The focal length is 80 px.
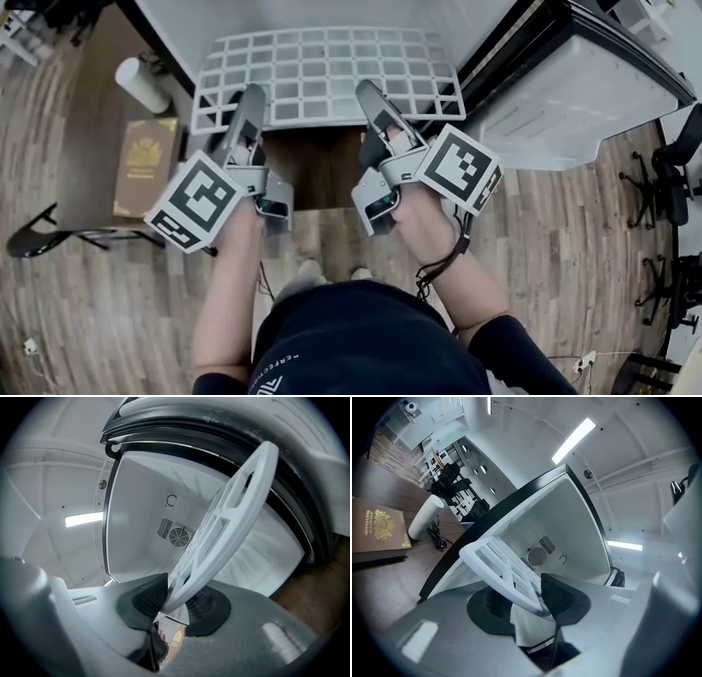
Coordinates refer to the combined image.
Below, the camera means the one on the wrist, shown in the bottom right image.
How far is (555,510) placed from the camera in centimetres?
24.4

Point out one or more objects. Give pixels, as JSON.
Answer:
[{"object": "shelf", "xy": [499, 560]}]

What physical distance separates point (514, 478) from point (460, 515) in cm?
204.6

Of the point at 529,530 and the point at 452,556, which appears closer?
the point at 452,556

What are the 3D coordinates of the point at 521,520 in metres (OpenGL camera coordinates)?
(-0.026, 0.059, -0.327)

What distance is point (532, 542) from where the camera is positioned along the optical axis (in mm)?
346

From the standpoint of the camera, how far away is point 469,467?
3.119 m

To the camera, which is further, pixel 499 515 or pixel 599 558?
pixel 599 558

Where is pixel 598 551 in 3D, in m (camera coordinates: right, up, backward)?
(0.221, -0.050, -0.211)

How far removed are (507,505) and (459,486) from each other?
288.0cm

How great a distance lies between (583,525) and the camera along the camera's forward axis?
199mm

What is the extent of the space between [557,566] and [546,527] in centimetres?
20.7

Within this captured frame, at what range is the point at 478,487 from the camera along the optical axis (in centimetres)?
333.8

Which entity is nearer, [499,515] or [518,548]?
[499,515]

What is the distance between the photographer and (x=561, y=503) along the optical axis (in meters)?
0.205

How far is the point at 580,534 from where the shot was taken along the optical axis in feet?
0.770

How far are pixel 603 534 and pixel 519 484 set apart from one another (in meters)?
2.839

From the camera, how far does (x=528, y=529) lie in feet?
1.111
